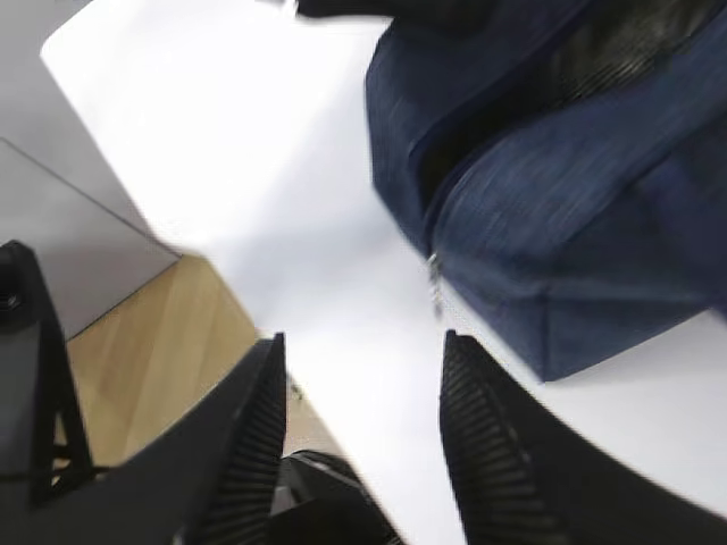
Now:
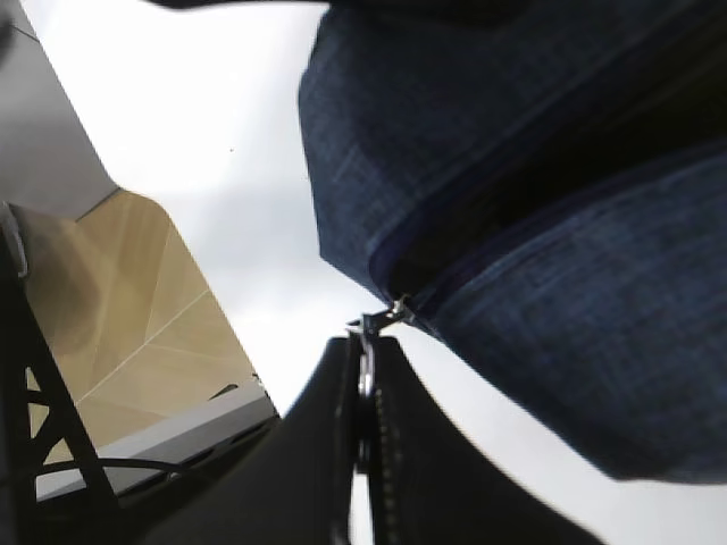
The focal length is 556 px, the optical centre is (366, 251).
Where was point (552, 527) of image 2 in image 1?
on the gripper
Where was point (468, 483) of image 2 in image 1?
on the gripper
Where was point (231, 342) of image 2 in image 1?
hidden
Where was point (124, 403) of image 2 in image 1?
hidden
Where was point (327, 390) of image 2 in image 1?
on the gripper
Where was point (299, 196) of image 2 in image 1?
[294, 270]
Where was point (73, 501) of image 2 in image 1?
out of view
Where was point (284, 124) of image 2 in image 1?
[283, 219]
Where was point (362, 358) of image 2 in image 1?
on the gripper
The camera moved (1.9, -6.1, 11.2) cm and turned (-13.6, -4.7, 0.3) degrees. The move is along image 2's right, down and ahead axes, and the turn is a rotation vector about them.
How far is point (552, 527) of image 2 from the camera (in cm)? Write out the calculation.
In image 1: it moves with the camera, so can't triangulate
Depth ≈ 5.7 cm
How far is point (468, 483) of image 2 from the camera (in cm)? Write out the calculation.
In image 1: it moves with the camera, so can't triangulate
Depth ≈ 6.7 cm
